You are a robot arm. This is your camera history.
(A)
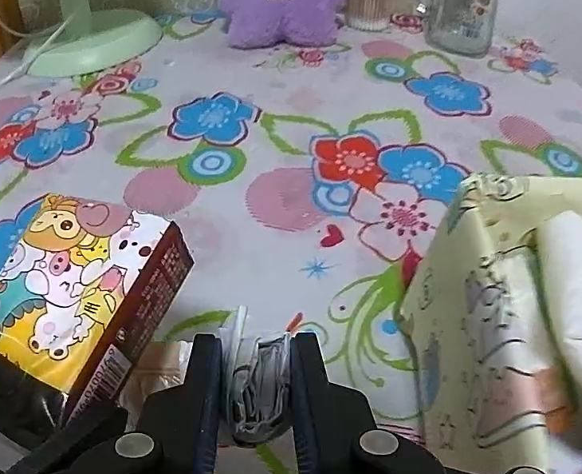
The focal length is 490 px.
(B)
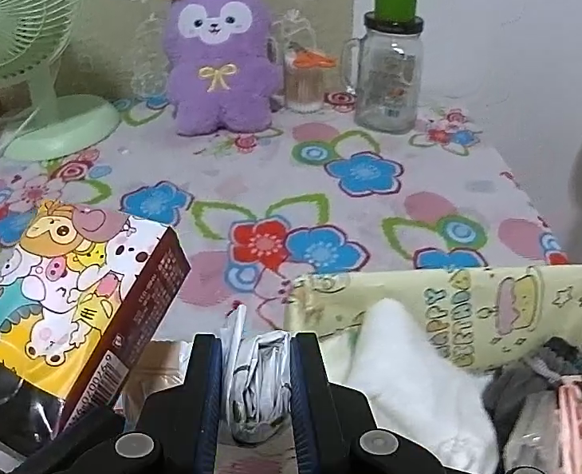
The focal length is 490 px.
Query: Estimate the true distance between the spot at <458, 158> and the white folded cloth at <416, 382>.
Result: 0.41 m.
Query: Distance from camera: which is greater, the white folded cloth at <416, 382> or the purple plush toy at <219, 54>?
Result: The purple plush toy.
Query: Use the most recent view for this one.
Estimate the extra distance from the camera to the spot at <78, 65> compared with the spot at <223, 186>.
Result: 0.17 m.
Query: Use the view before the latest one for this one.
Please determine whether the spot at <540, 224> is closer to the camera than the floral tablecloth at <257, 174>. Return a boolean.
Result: True
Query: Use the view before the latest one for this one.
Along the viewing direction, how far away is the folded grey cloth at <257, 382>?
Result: 0.11 m.
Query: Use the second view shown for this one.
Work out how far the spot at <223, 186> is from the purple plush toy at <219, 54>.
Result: 0.17 m.
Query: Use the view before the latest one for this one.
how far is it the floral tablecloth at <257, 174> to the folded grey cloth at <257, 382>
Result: 0.24 m.
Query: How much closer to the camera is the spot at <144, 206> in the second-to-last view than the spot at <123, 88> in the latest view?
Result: 0.38 m.
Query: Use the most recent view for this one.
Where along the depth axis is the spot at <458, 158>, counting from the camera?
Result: 0.55 m.
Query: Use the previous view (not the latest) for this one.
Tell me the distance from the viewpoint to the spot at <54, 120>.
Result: 0.40 m.
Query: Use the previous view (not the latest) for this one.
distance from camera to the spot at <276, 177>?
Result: 0.34 m.
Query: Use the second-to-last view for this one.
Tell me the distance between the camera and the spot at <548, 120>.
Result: 0.41 m.
